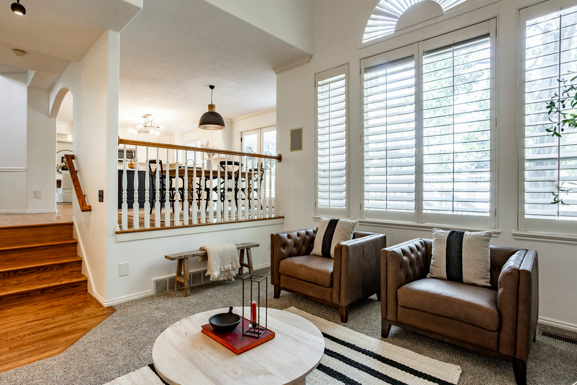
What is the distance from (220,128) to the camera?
5.66 metres

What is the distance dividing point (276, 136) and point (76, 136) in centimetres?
276

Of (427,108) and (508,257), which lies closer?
(508,257)

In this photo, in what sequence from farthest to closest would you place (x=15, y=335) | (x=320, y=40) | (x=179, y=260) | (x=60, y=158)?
(x=60, y=158) > (x=320, y=40) > (x=179, y=260) > (x=15, y=335)

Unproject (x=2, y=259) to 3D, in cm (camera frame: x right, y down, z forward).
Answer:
(-315, 74, 321)

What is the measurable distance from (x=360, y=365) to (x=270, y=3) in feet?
13.5

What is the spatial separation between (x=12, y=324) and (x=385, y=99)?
4.43 meters

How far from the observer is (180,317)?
272 cm

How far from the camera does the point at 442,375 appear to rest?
189 cm

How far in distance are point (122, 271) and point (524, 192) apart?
4039mm

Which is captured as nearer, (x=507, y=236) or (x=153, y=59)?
(x=507, y=236)

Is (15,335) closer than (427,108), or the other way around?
(15,335)

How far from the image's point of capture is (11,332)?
2420 mm

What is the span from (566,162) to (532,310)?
1472mm

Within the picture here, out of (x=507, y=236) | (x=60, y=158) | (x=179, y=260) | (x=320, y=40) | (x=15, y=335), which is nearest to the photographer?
(x=15, y=335)

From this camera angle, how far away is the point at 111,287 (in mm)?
3029

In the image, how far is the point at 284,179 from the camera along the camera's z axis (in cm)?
483

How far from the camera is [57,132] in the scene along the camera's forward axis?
905 cm

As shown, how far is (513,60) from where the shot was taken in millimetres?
2839

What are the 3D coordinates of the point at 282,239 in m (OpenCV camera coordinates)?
(-0.07, 0.51, 3.27)

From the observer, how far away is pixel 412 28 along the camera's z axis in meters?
3.51

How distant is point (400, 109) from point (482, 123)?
2.86 feet

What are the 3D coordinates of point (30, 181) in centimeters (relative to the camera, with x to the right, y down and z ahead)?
(-466, -20, 530)
